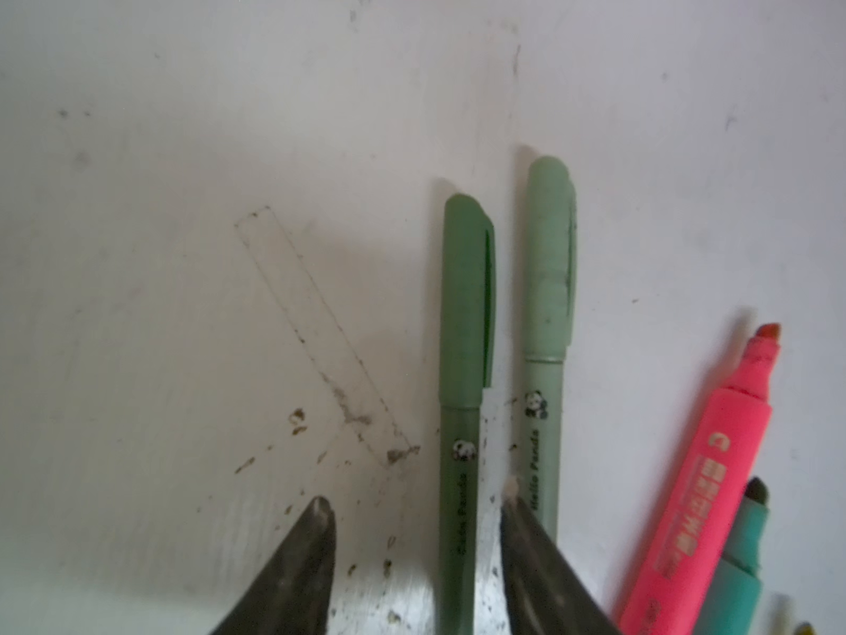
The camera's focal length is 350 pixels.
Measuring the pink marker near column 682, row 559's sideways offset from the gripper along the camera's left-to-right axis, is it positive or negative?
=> Positive.
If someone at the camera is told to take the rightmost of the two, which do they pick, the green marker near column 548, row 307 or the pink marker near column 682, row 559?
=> The pink marker.
